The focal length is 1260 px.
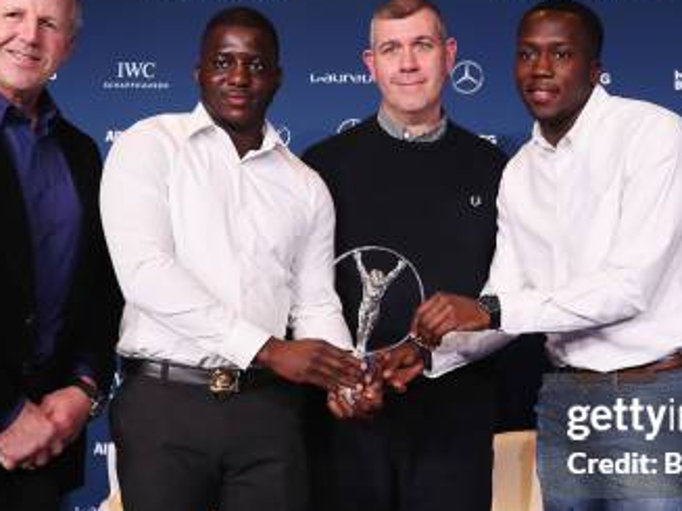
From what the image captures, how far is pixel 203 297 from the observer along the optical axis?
2.81m

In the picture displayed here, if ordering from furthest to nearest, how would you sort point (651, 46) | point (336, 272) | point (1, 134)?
1. point (651, 46)
2. point (336, 272)
3. point (1, 134)

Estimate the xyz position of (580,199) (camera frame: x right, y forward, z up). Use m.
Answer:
(0.56, 2.94, 0.13)

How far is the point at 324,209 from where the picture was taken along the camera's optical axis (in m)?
3.13

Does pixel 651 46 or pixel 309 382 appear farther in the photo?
pixel 651 46

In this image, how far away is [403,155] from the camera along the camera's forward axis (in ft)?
10.7

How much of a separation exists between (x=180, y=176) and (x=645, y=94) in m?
1.93

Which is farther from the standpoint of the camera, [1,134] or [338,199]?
[338,199]

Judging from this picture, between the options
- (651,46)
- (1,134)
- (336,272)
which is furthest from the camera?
(651,46)

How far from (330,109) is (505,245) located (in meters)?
1.48

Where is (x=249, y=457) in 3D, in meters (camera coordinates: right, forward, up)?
(-0.20, 2.83, -0.45)

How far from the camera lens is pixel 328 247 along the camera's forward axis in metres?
3.16

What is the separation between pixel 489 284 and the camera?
3.12 metres

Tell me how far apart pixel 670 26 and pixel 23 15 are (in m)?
2.34

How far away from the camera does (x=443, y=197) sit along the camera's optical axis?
322cm

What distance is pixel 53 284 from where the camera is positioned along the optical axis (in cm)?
279

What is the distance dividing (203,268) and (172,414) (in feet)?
1.13

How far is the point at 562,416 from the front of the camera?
2911 mm

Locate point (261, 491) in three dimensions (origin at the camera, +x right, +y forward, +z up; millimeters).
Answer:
(-177, 2840, -529)

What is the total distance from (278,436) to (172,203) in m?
0.59

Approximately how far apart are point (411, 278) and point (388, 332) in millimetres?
150

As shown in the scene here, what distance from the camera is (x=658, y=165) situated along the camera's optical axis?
284 cm

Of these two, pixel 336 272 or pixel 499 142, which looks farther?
pixel 499 142
